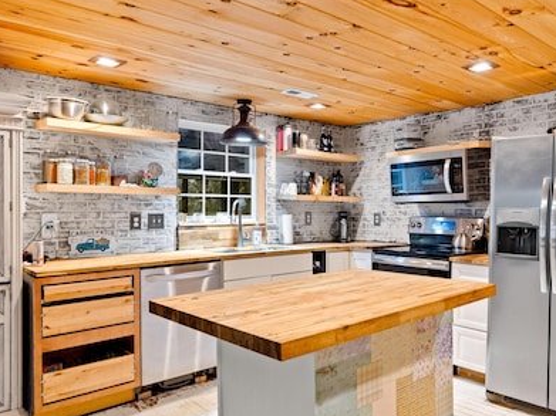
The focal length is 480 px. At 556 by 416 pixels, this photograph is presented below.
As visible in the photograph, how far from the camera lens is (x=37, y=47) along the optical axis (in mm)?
3194

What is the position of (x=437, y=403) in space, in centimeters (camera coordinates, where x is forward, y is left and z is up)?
(227, -78, -96)

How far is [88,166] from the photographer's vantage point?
3893 mm

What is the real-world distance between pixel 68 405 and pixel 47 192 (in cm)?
159

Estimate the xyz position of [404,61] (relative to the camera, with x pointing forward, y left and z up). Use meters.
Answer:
(3.36, -0.90, 1.03)

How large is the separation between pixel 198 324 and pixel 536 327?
256 centimetres

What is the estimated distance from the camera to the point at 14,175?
3.19 meters

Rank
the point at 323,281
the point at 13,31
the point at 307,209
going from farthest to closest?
the point at 307,209
the point at 13,31
the point at 323,281

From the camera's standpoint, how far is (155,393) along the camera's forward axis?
371 cm

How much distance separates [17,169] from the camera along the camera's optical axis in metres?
3.19

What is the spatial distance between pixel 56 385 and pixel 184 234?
1795mm

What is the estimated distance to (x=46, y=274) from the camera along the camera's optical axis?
314 cm

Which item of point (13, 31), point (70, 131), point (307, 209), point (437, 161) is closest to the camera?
point (13, 31)

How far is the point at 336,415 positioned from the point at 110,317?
2.19 m

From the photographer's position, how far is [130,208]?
427 centimetres

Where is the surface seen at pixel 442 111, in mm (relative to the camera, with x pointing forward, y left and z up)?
(5036, -1768, 1027)

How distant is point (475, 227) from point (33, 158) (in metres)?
3.92

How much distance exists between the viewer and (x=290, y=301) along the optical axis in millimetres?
1934

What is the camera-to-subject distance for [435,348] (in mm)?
2275

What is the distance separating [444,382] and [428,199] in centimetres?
281

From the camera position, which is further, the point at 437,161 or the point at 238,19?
the point at 437,161

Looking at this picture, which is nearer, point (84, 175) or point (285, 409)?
point (285, 409)
